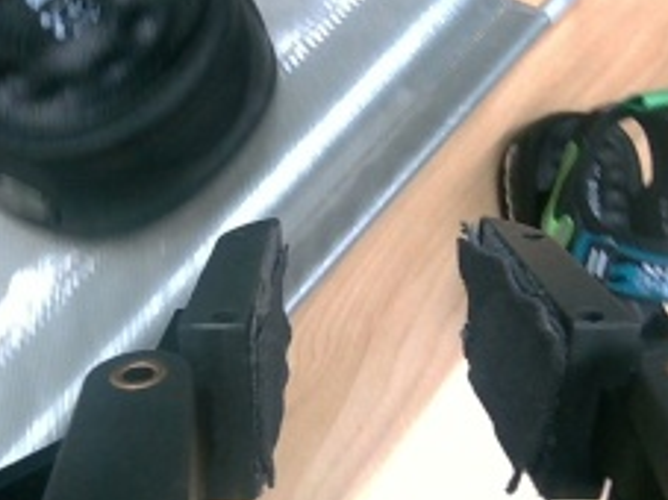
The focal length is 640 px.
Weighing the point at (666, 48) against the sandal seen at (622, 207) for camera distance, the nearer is the sandal seen at (622, 207).
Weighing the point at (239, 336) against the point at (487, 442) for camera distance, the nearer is the point at (239, 336).
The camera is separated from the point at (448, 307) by 33cm.
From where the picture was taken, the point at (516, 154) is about 34cm away.
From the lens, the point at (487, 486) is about 31cm away.
